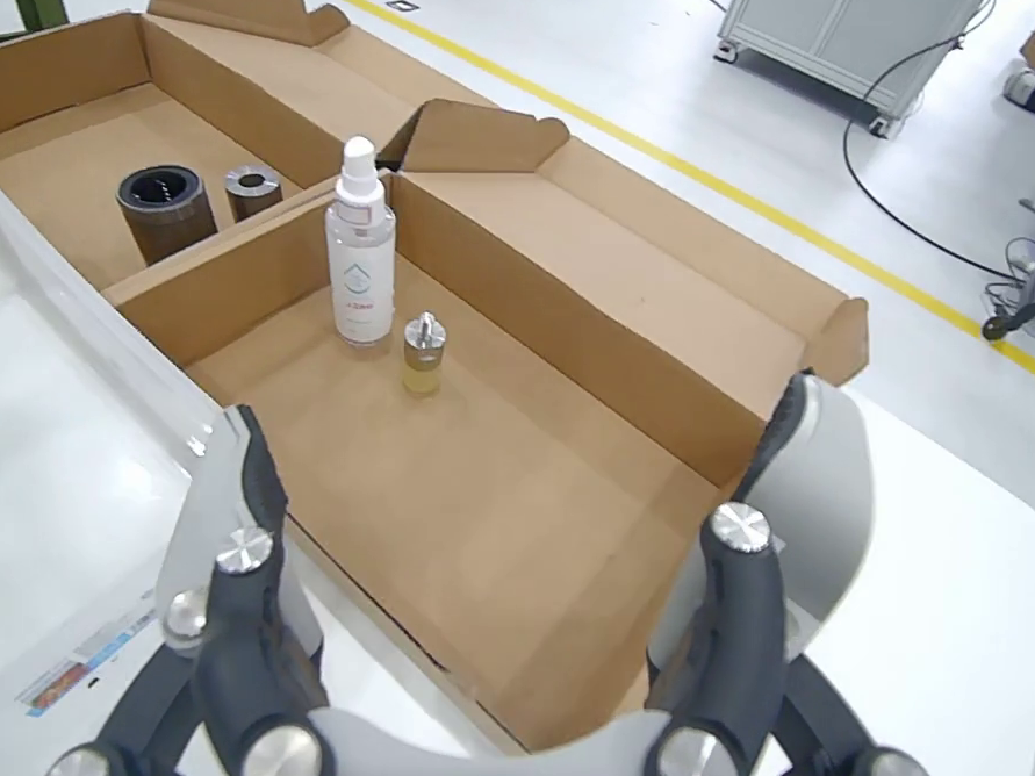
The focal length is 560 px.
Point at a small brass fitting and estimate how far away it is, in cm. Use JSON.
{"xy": [422, 359], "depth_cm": 34.3}
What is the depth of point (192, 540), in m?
0.091
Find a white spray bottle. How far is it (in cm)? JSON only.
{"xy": [358, 261], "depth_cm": 32.8}
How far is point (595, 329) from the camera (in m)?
0.368
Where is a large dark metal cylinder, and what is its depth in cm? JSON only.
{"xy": [158, 214], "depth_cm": 33.5}
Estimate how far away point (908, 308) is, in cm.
164.2
